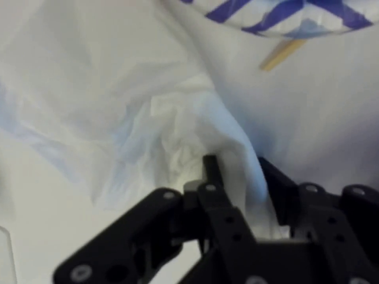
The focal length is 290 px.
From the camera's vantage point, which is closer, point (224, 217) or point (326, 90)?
point (224, 217)

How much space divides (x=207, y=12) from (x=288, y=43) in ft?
0.178

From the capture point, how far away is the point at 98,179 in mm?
182

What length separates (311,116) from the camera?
0.502 feet

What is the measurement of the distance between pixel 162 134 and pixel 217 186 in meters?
0.052

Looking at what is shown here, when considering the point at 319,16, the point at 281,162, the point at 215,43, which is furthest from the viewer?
the point at 281,162

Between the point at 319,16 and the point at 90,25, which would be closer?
the point at 319,16

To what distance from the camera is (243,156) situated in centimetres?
14.9

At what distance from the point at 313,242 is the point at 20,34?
0.160 m

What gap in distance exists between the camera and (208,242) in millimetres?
105

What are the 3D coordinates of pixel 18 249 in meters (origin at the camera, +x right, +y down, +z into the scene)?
(-0.132, 0.083, 0.220)

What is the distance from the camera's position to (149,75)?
0.148 meters

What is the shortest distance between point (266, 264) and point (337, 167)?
11.1 centimetres

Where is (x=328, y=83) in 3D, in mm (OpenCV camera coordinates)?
(68, -29, 145)

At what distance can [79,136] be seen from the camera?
0.169 meters

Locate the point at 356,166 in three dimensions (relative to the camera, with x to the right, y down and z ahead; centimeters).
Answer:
(9.3, 1.4, 16.4)

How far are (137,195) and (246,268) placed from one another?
12.1 cm

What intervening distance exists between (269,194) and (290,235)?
0.082 ft

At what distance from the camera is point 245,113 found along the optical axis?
0.510 feet

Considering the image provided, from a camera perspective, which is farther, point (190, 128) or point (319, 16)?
point (190, 128)

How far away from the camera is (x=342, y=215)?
0.100 meters

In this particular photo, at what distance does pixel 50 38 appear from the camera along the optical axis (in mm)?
144

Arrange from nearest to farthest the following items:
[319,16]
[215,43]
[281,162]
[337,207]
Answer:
[319,16]
[337,207]
[215,43]
[281,162]
